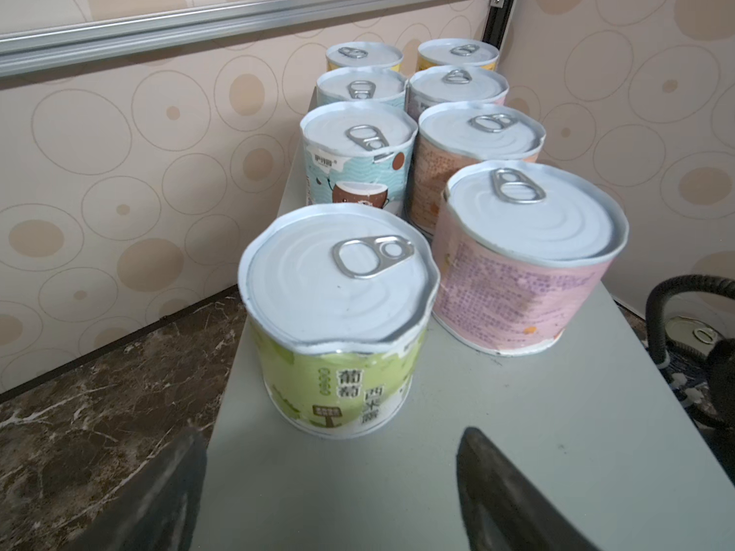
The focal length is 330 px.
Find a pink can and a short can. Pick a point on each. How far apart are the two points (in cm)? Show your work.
Pink can: pixel (532, 232), depth ≈ 14.0 cm
Short can: pixel (339, 273), depth ≈ 12.4 cm
Gap in the image plane ≈ 8.4 cm
Depth gap = 14.0 − 12.4 = 1.6 cm
Total distance = √(gap in the image plane² + depth gap²) = √(8.4² + 1.6²) = 8.6 cm
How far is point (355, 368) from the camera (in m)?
0.106
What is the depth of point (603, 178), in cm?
63.8
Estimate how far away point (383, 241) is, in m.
0.137
